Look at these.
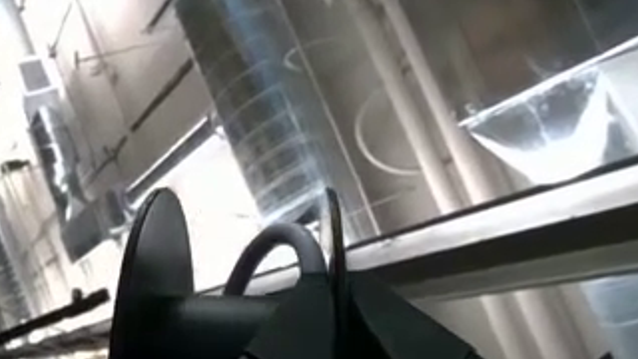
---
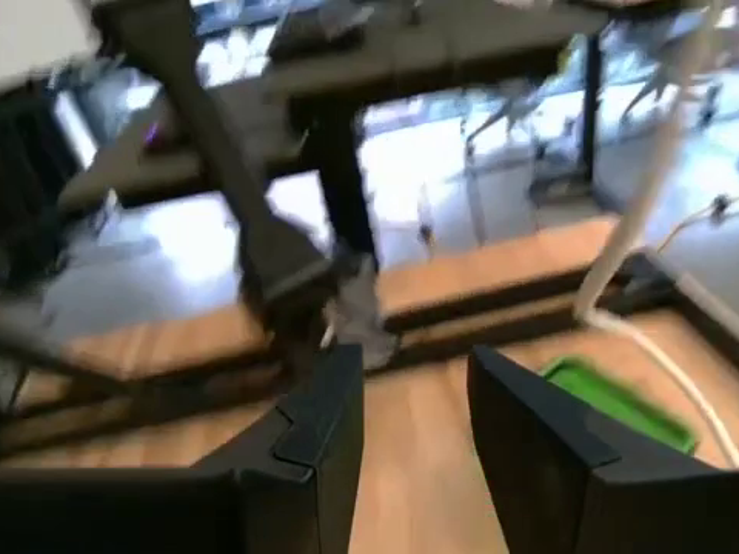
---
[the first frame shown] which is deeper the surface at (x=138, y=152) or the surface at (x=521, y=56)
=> The surface at (x=138, y=152) is the farther one.
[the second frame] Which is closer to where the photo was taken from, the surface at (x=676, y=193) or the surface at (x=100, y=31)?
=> The closer one is the surface at (x=100, y=31).
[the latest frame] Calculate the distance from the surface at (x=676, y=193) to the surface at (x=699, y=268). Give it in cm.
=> Looks like 56 centimeters.
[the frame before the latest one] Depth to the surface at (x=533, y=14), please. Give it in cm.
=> Estimated at 157 centimeters.
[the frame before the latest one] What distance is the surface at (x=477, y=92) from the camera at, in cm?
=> I'd estimate 180 centimeters.
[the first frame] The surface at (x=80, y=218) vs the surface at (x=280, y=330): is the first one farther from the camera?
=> Yes
